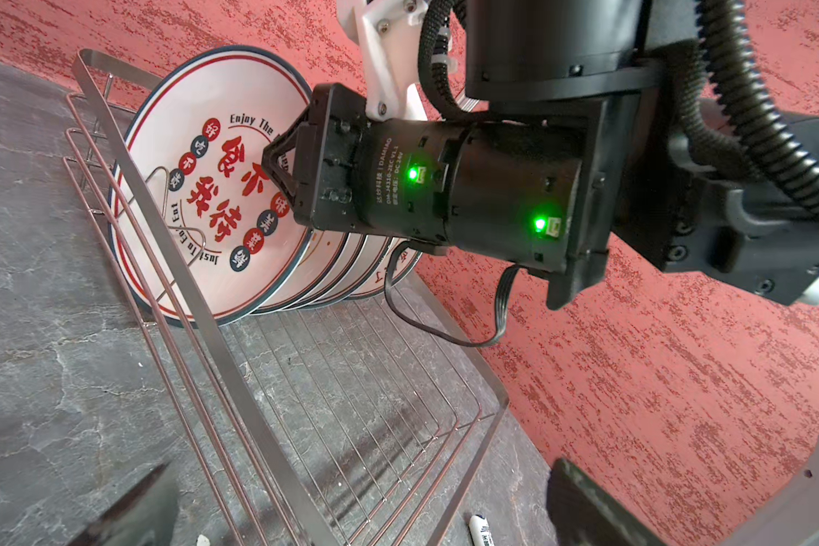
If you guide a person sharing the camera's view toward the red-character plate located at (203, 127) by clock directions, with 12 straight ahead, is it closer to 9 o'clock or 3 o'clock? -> 9 o'clock
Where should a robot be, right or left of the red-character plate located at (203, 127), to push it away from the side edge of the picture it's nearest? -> left
